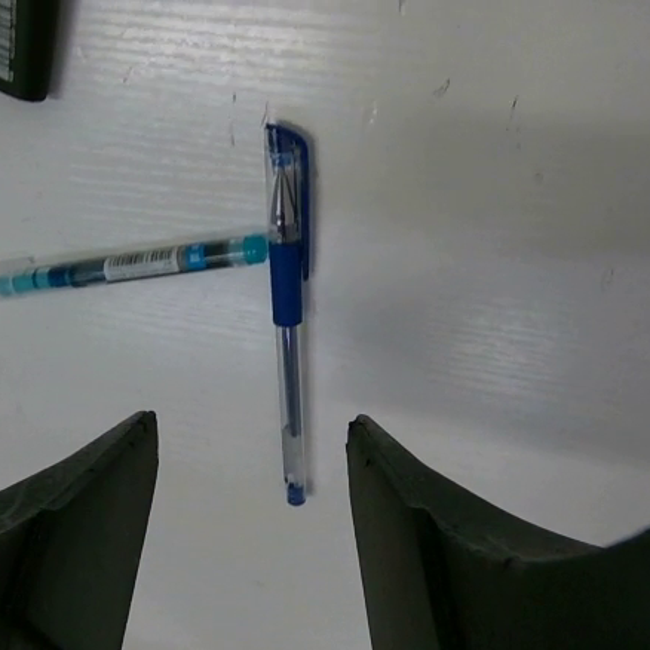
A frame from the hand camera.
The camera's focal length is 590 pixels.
the blue pen at pixel (287, 147) distance to camera (millimetres): 176
lateral gap to the blue pen at pixel (287, 147) (millimetres): 10 to the right
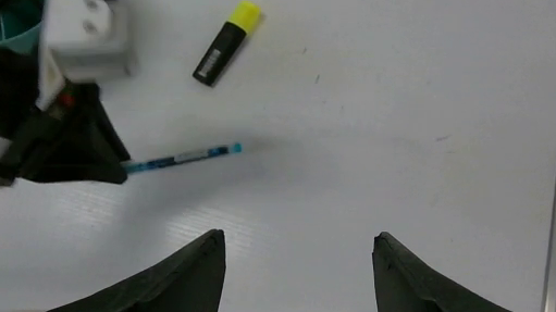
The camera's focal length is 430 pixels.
the blue pen at pixel (221, 150) distance to camera (millimetres): 452
lateral gap to the blue pen at pixel (221, 150) (millimetres): 94 to the left
